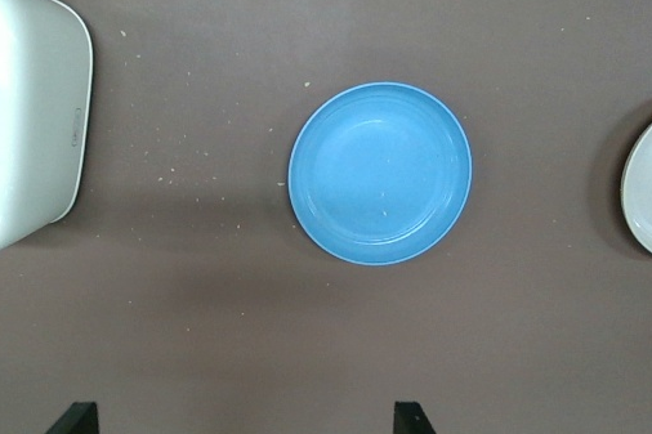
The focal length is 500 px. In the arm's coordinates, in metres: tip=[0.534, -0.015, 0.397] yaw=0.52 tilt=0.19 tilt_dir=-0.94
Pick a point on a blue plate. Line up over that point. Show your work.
Blue plate: at (379, 173)
Going straight down, the gripper lands at: (261, 177)
Offset right in the picture ≈ 0.130 m
Offset up in the picture ≈ 0.003 m
Picture right, in the arm's axes = (cos(yaw), sin(yaw)) = (cos(0.52), sin(0.52)) = (0.868, 0.497)
Picture up, in the arm's axes = (-sin(yaw), cos(yaw)) = (-0.497, 0.868)
Move = offset right · picture right + offset up · picture up = 0.130 · (0.868, 0.497) + 0.003 · (-0.497, 0.868) = (0.111, 0.067) m
New position = tip + move = (0.534, -0.015) + (0.111, 0.067) = (0.645, 0.052) m
Length of the move = √(0.111² + 0.067²) = 0.130 m
Lined up before moving (within 0.02 m)? 0.130 ≥ 0.02, so no
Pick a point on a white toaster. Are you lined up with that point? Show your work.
White toaster: at (32, 102)
Going straight down, the gripper lands at: (261, 177)
Offset right in the picture ≈ -0.176 m
Offset up in the picture ≈ 0.093 m
Picture right, in the arm's axes = (cos(yaw), sin(yaw)) = (cos(0.52), sin(0.52)) = (0.868, 0.497)
Picture up, in the arm's axes = (-sin(yaw), cos(yaw)) = (-0.497, 0.868)
Move = offset right · picture right + offset up · picture up = -0.176 · (0.868, 0.497) + 0.093 · (-0.497, 0.868) = (-0.199, -0.007) m
New position = tip + move = (0.534, -0.015) + (-0.199, -0.007) = (0.335, -0.022) m
Length of the move = √((-0.199)² + (-0.007)²) = 0.199 m
Lined up (within 0.02 m)? 0.199 ≥ 0.02, so no
